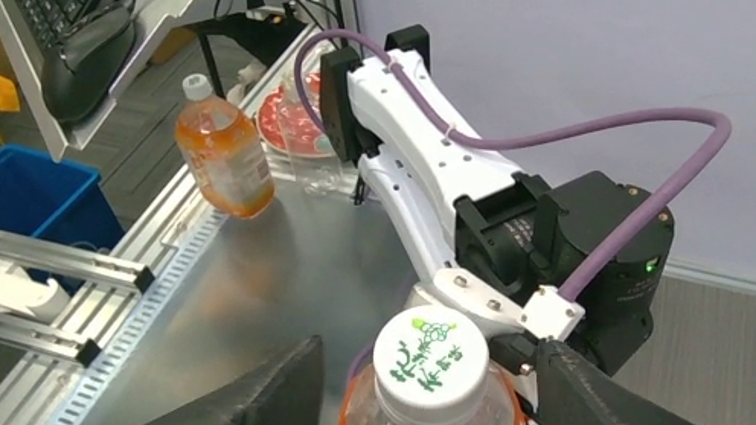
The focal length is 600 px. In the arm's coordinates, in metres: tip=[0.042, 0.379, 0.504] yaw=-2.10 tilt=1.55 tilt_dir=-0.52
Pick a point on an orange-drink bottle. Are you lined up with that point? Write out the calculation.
Orange-drink bottle: at (430, 424)
Spot straight below the gripper: (427, 350)
Error right in the image ≈ 0.001 m
Error up in the image ≈ -0.016 m
Image right, in the arm's axes = (cos(yaw), sin(yaw)) = (cos(-2.10), sin(-2.10)) = (-0.505, -0.863)
Image up, in the arm's axes = (-sin(yaw), cos(yaw)) = (0.863, -0.505)
Move = error right · image right + error up · image up = 0.001 · (-0.505, -0.863) + (-0.016) · (0.863, -0.505) = (-0.014, 0.007) m
Target = tip + move = (0.042, 0.379) + (-0.014, 0.007) = (0.028, 0.386) m
Length of the move = √((-0.014)² + 0.007²) = 0.016 m
Lined up (within 0.02 m)? 0.016 < 0.02, so yes
